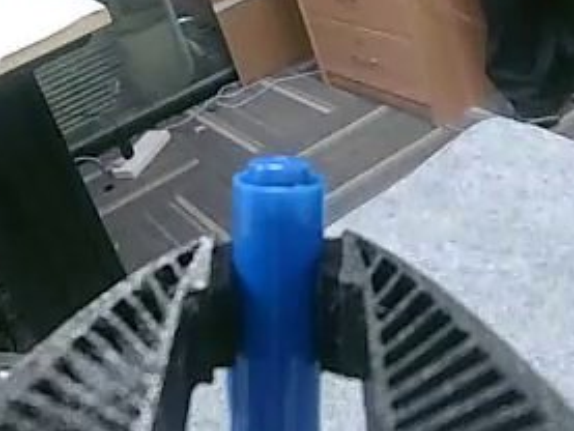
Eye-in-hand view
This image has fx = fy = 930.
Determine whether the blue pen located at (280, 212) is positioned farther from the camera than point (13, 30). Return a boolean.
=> false
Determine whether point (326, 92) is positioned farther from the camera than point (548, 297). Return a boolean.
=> true
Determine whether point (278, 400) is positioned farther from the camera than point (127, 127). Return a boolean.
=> false
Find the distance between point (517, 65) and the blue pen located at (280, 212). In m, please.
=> 1.85 meters
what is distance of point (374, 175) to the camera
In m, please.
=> 1.99 meters
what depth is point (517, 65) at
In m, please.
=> 1.89 meters
